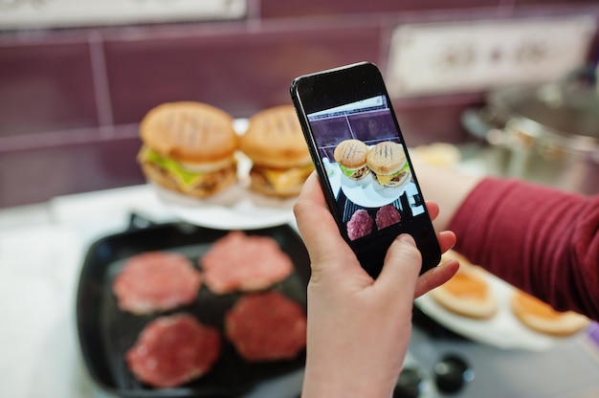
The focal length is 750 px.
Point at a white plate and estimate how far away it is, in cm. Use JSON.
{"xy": [493, 326], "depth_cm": 92.8}
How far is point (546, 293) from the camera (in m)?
0.749
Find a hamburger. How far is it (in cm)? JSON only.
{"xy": [188, 148], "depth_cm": 85.9}
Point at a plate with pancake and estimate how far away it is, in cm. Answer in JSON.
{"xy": [498, 312], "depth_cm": 95.5}
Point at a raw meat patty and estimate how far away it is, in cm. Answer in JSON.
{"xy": [173, 351], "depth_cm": 87.8}
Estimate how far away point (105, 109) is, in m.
1.032
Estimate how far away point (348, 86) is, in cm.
57.9
